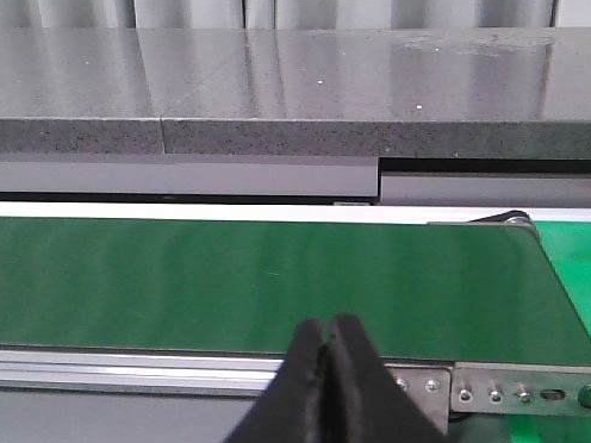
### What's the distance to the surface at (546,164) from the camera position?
The surface at (546,164) sits about 58.6 cm away.

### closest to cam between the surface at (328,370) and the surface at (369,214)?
The surface at (328,370), by the look of it.

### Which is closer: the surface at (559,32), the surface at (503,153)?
The surface at (503,153) is closer.

